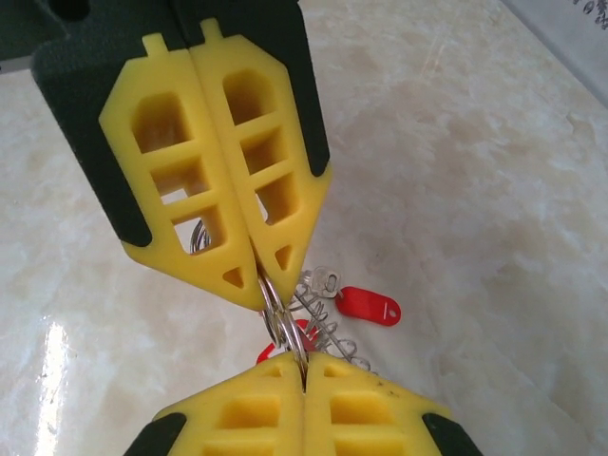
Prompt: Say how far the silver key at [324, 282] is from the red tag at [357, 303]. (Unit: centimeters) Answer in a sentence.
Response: The direct distance between the silver key at [324, 282] and the red tag at [357, 303] works out to 2.9 centimeters.

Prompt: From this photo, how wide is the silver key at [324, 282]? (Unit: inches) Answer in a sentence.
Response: To grasp the silver key at [324, 282], the gripper must open about 0.9 inches.

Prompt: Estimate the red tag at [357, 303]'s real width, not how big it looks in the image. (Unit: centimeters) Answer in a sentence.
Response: A gripper closing on the red tag at [357, 303] needs an opening of about 2.1 centimeters.

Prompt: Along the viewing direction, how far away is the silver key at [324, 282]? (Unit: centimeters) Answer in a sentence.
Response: The range from the camera to the silver key at [324, 282] is 27.9 centimeters.

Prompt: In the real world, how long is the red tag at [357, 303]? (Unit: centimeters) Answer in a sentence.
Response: Judging from the image, the red tag at [357, 303] is about 4.9 centimeters long.

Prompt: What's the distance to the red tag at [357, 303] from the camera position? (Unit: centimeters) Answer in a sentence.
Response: The z-distance from the camera to the red tag at [357, 303] is 26.8 centimeters.

